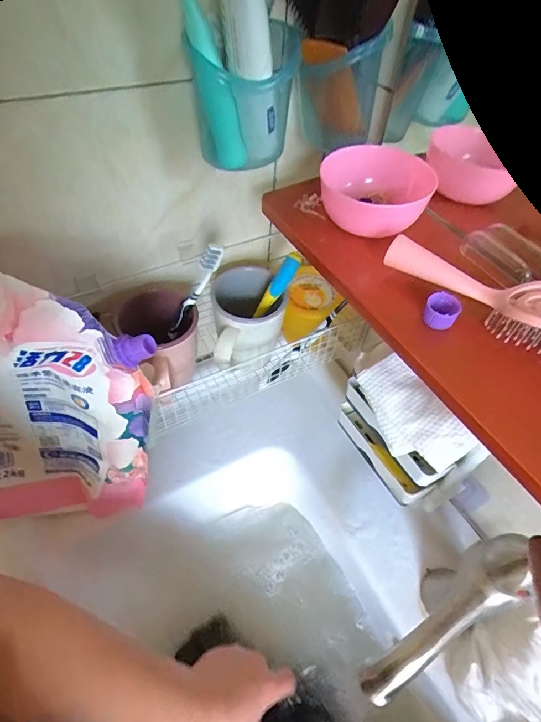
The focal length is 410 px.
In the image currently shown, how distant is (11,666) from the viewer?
26.8 centimetres

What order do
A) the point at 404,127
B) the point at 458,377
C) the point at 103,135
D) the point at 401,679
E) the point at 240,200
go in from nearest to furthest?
the point at 458,377 → the point at 401,679 → the point at 103,135 → the point at 404,127 → the point at 240,200

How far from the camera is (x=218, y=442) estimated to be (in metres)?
0.524

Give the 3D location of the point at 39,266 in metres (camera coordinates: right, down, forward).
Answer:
(-0.221, -0.090, 0.393)

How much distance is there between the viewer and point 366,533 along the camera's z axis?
467mm

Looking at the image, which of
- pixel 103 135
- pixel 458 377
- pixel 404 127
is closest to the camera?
pixel 458 377

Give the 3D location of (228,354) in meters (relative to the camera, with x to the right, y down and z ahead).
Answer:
(-0.045, -0.007, 0.436)

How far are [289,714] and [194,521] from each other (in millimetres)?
216

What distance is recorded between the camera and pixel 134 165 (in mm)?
363

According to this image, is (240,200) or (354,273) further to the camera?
(240,200)

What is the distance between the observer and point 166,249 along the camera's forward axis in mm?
435

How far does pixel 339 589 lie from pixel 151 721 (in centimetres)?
24.0

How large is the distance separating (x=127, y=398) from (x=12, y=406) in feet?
0.340

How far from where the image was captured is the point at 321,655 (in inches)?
17.64

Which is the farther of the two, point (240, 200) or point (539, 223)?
point (240, 200)

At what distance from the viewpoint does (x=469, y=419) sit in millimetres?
265

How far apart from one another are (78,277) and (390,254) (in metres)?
0.307

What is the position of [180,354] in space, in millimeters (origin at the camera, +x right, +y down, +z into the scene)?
(-93, -7, 420)

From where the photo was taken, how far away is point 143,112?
33.0cm

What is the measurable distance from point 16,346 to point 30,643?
0.663ft

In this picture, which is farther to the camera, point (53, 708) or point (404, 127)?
point (404, 127)

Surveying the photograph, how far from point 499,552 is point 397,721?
0.789 ft

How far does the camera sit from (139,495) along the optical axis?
0.452m
